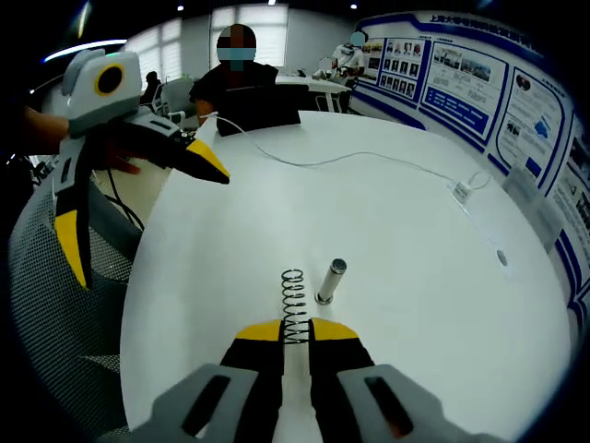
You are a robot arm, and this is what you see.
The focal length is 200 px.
**Compare the depth of the upright pin at (329, 281) and the spot at pixel (411, 137). Which is farther?**
the spot at pixel (411, 137)

**Is the spring at (293, 305) nearer than 30 cm to the camera or not?**
yes

**How much distance separates the camera from the spot at pixel (379, 235), in centimetres?**
23.0 cm

**Is the spot at pixel (173, 98) set back farther from the camera than the spot at pixel (448, 157)?**
yes

**Need to know if the spot at pixel (410, 269) is further from the camera than the spot at pixel (253, 208).**
no

**i need the depth for the spot at pixel (166, 238)
Use centimetres.**
20.1 cm

